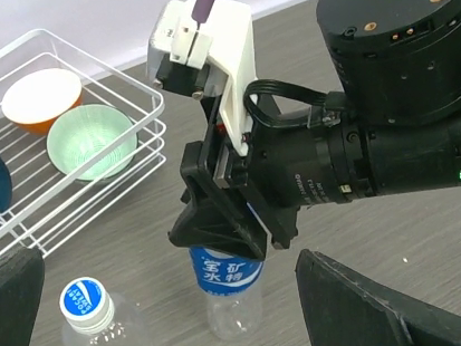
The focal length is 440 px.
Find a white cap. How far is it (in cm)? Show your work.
Location: (85, 300)
Endpoints: (72, 281), (101, 330)
Apparent span = √((101 − 72)² + (330 − 281)²) = 57 px
Real span ≈ 3.7 cm
Distance from the camera = focal length × real span / apparent span = 440 × 3.7 / 57 = 28.6 cm
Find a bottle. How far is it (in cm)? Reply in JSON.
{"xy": [105, 334], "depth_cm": 29.1}
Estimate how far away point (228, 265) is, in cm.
33.5
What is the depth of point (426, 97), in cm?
17.6
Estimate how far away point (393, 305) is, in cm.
9.3
